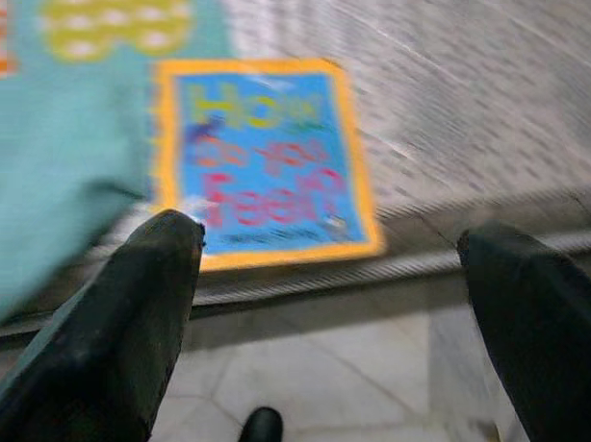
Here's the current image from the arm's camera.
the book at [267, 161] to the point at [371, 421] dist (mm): 540
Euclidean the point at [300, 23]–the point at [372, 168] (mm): 148
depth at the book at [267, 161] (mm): 293
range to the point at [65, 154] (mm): 270
